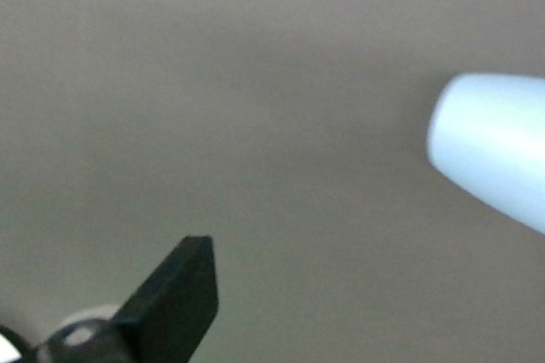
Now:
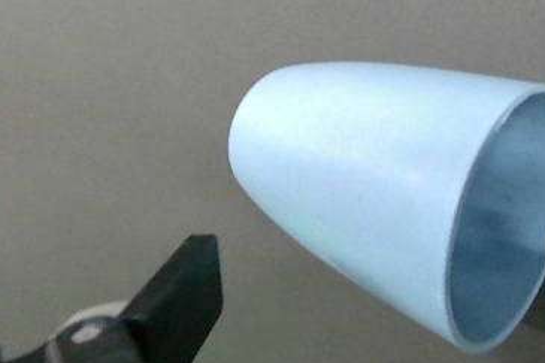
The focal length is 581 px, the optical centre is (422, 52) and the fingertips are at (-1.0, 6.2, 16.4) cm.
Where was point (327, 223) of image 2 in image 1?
[542, 206]
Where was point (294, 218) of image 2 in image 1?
[513, 201]
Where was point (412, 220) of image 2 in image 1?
out of view
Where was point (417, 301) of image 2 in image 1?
out of view
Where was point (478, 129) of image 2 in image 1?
out of view
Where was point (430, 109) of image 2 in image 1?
out of view
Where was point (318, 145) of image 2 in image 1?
[529, 153]
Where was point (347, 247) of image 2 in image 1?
out of view
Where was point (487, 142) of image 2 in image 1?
out of view
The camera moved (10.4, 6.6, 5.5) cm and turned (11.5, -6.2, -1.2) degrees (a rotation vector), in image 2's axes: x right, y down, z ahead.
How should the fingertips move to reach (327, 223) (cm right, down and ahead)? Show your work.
In image 1: (542, 206)
Lens distortion: small
Corrected for the turn = (542, 206) rotated by (-11.5, 6.2, 1.2) degrees = (617, 350)
Parallax in x = 617 − 327 = 290 px
Pixels from centre = 617 − 422 = 195 px
Depth = (focal length × move right − pixels from centre × move ahead) / parallax = (581 × 10.4 − 195 × 5.5) / 290 = (6042.4 − 1072.5) / 290 = 4969.9 / 290 = 17.1 cm
Right of the camera = (x − centre x) × depth / focal length = (327 − 422) × 17.1 / 581 = -2.8 cm
Down from the camera = (y − centre y) × depth / focal length = (223 − 52) × 17.1 / 581 = 5.0 cm
From the fingertips = (right, down, depth) − fingertips = (-2.8, 5.0, 17.1) − (-1.0, 6.2, 16.4) = (-1.8, -1.2, 0.7) cm
Between the fingers? maybe
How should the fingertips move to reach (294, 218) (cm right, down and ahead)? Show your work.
In image 1: (513, 201)
Lens distortion: small
Corrected for the turn = (513, 201) rotated by (-11.5, 6.2, 1.2) degrees = (584, 342)
Parallax in x = 584 − 294 = 290 px
Pixels from centre = 584 − 422 = 162 px
Depth = (focal length × move right − pixels from centre × move ahead) / parallax = (581 × 10.4 − 162 × 5.5) / 290 = (6042.4 − 891) / 290 = 5151.4 / 290 = 17.8 cm
Right of the camera = (x − centre x) × depth / focal length = (294 − 422) × 17.8 / 581 = -3.9 cm
Down from the camera = (y − centre y) × depth / focal length = (218 − 52) × 17.8 / 581 = 5.1 cm
From the fingertips = (right, down, depth) − fingertips = (-3.9, 5.1, 17.8) − (-1.0, 6.2, 16.4) = (-2.9, -1.1, 1.4) cm
Between the fingers? maybe
